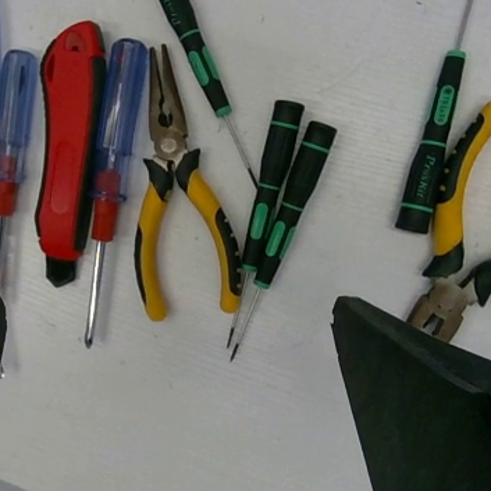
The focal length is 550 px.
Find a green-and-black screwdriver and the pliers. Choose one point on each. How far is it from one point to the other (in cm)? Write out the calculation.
Green-and-black screwdriver: pixel (320, 135), depth ≈ 29.2 cm
Pliers: pixel (174, 163), depth ≈ 32.1 cm
Offset across the image ≈ 7.9 cm
Depth offset = 32.1 - 29.2 = 2.9 cm
Distance = sqrt(offset across the image^2 + depth offset^2) = sqrt(7.9^2 + 2.9^2) = 8.4 cm
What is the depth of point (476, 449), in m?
0.08
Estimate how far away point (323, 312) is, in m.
0.31
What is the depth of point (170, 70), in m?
0.32
